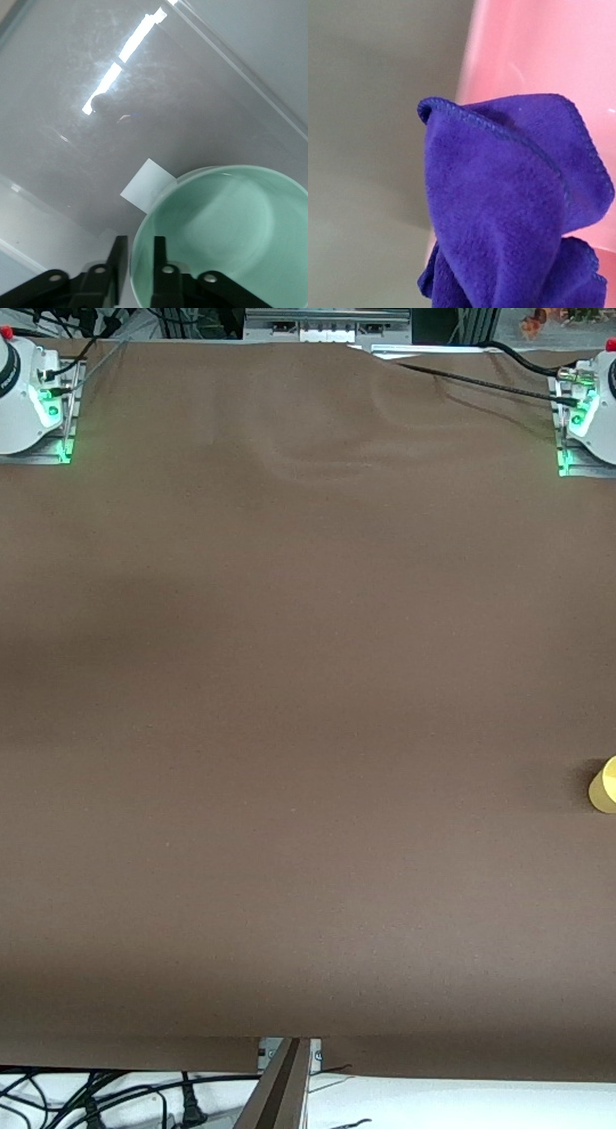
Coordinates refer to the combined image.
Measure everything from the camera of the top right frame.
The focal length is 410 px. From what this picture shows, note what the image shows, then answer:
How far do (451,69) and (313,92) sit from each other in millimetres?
144

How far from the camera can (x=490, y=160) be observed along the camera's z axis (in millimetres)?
161

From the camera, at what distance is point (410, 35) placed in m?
0.392

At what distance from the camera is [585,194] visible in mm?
177

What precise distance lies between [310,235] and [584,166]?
0.423 meters

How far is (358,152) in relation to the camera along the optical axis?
17.94 inches

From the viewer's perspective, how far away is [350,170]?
46.8 centimetres

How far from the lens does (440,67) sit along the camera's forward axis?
397 millimetres

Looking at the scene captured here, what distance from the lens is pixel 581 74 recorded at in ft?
1.202

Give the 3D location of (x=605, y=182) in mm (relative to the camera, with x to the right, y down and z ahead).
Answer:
(66, 13, 180)

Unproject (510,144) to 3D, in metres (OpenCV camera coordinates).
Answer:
(0.020, -0.004, 0.162)

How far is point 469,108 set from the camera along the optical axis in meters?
0.189

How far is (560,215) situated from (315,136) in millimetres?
366

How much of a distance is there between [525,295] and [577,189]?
0.222ft

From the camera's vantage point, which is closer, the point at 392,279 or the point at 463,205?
the point at 463,205

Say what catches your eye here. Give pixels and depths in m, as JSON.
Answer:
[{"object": "cloth", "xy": [502, 199], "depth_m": 0.149}]

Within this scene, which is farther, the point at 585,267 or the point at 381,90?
the point at 381,90

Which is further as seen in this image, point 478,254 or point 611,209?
point 611,209
